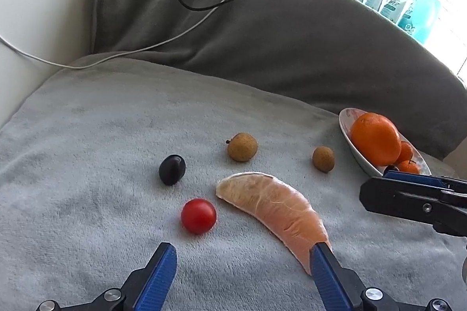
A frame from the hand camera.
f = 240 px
Going by the image alone, is the grey back cushion located at (x=299, y=39) on the right or the left of the red cherry tomato located at (x=199, y=215)?
Answer:
Right.
To end up at the peeled pomelo segment, does the grey back cushion located at (x=299, y=39) have to move farther from the camera or closer to it?
Answer:
Closer.
Down or up: in the picture, where is the grey back cushion located at (x=299, y=39) compared with the red cherry tomato located at (x=199, y=215)?
Answer:
Up.
camera-relative depth of the grey back cushion located at (x=299, y=39) versus the red cherry tomato located at (x=199, y=215): farther or closer?
Answer:
Farther.
Is the red cherry tomato located at (x=199, y=215) over 0.04 m across?
Answer:
No.
The direction from the grey back cushion located at (x=299, y=39) to the peeled pomelo segment in the image: down or up?
Answer:
Down.
